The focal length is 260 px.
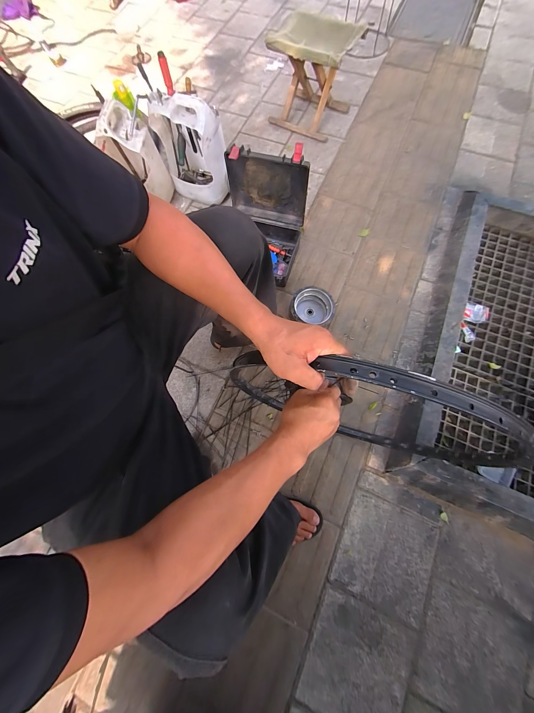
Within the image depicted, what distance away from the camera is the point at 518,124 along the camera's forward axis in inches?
41.91

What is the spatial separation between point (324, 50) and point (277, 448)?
54.20 inches

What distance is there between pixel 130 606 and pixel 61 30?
2792 millimetres

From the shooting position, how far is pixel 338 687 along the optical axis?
646 millimetres

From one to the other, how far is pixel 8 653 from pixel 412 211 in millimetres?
1357

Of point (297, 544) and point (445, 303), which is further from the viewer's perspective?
point (445, 303)

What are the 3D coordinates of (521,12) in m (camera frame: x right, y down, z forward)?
(1.415, -1.905, 1.254)

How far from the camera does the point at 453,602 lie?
664mm

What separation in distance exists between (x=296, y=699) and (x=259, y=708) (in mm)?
92

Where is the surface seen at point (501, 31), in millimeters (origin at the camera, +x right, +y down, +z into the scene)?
(1242, -1714, 1204)

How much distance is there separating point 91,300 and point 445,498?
0.942m

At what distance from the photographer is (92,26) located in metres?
1.481

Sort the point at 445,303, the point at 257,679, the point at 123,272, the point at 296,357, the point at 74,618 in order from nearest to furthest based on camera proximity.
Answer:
the point at 74,618, the point at 296,357, the point at 123,272, the point at 257,679, the point at 445,303

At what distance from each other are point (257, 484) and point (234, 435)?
1.663 ft

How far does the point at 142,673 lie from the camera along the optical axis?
0.718m

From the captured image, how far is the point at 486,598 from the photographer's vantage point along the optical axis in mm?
665

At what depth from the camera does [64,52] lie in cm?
142.3

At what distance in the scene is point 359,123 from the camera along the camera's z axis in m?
1.137

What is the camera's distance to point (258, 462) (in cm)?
36.2

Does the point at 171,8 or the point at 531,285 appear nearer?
the point at 531,285

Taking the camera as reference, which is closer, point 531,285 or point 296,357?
point 296,357

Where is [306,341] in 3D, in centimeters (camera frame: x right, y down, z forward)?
(5.2, -2.0, 31.7)

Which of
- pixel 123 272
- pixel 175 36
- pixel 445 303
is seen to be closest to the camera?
pixel 123 272
